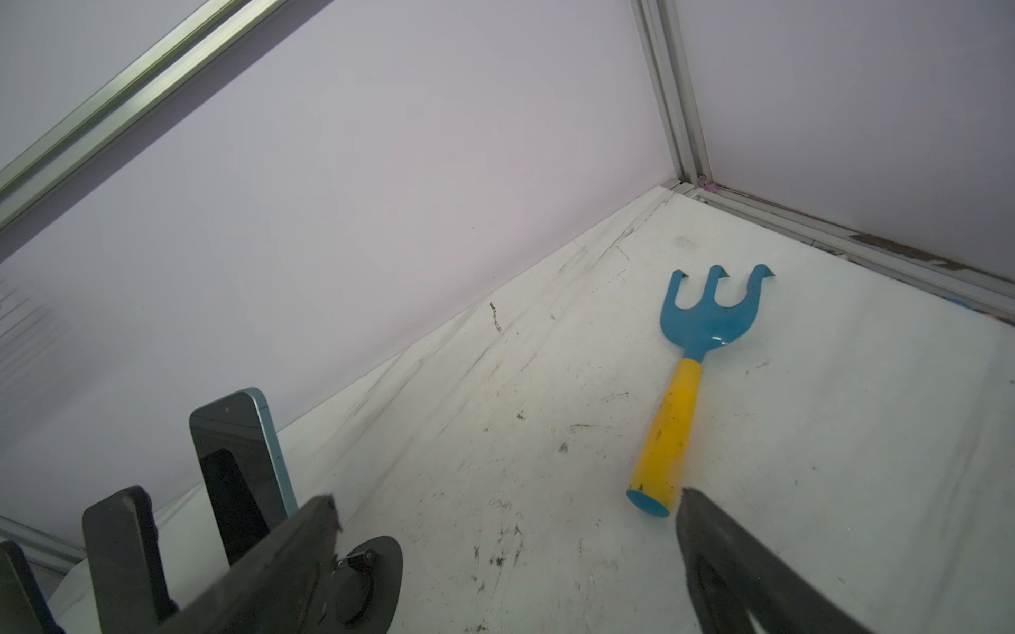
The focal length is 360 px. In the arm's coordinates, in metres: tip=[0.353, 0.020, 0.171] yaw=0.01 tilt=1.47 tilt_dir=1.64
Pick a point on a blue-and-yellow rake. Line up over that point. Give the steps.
Blue-and-yellow rake: at (698, 352)
Where the gripper would land: below the picture
Error right in the picture ≈ 0.086 m
Error up in the picture ≈ 0.153 m
Picture right, in the arm's axes = (cos(yaw), sin(yaw)) = (cos(0.01), sin(0.01)) = (1.000, 0.010)
Picture up, in the arm's axes = (-sin(yaw), cos(yaw)) = (-0.010, 1.000)
Move = error right * picture right + error up * picture up = 0.086 * (1.000, 0.010) + 0.153 * (-0.010, 1.000) = (0.084, 0.154) m
Target = tip + move = (0.353, 0.020) + (0.084, 0.154) = (0.437, 0.174) m
Distance to move = sqrt(0.084^2 + 0.154^2) = 0.175 m
Lined up before moving (within 0.02 m)? 0.175 >= 0.02, so no
